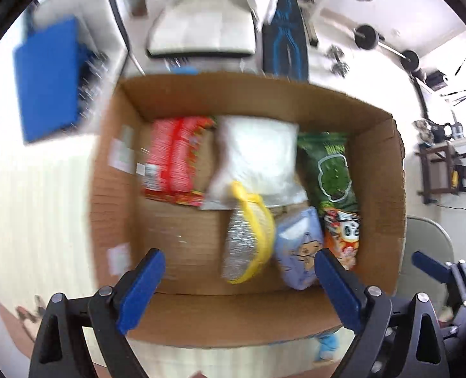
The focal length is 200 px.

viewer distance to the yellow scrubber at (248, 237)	22 cm
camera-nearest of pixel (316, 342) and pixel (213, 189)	pixel (213, 189)
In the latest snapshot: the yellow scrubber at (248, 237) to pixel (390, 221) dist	19 cm
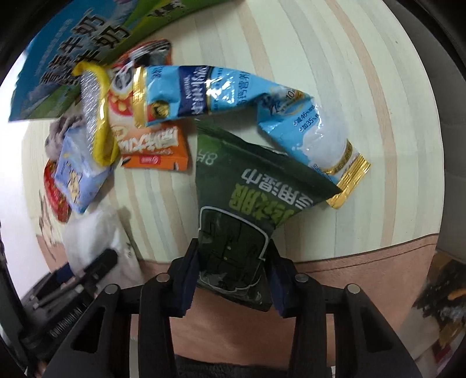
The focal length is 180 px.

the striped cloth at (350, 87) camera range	8 cm
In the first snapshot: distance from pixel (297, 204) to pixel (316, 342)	28 cm
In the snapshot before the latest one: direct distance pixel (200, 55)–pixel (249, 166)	65 cm
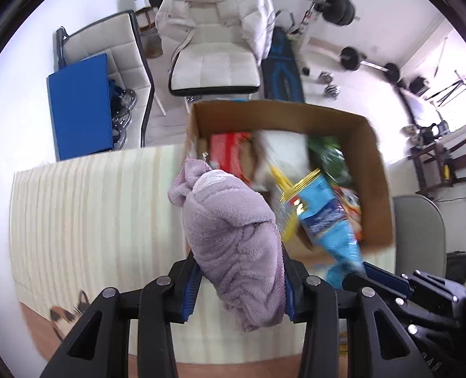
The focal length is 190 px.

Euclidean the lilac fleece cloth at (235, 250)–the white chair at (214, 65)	94 cm
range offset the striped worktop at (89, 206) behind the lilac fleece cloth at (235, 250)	23 cm
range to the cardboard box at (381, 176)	26 cm
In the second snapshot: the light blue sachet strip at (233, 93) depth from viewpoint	9 cm
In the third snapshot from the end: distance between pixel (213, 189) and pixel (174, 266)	12 cm
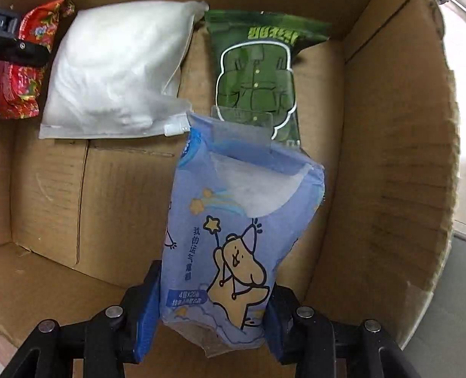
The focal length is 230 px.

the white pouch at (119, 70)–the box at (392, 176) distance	17 cm
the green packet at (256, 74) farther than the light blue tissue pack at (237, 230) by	4 cm
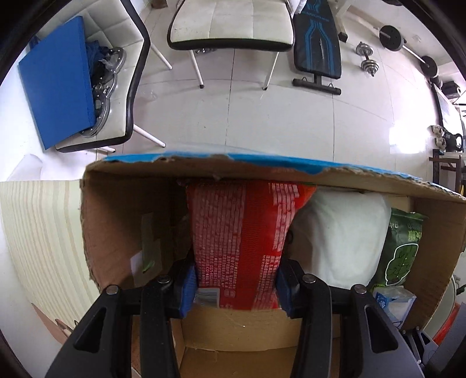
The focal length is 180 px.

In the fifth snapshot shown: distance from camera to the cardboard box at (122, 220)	8 cm
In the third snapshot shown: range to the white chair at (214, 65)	78 cm
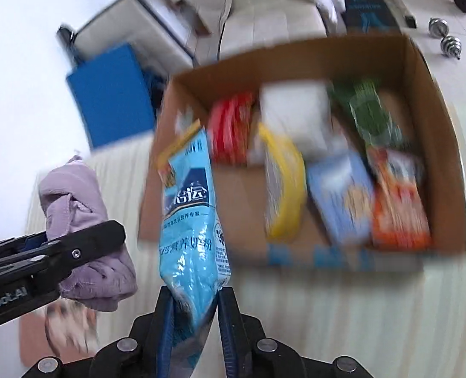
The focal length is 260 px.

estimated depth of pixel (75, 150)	89 cm
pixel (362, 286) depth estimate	27 cm
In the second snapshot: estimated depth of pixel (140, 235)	16 cm
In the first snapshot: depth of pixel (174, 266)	23 cm
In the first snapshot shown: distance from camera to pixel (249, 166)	21 cm
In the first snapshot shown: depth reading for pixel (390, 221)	20 cm
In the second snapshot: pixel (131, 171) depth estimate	14 cm
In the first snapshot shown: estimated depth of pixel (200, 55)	61 cm
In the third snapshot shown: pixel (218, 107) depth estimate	27 cm
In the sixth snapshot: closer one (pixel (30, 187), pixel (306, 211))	pixel (306, 211)
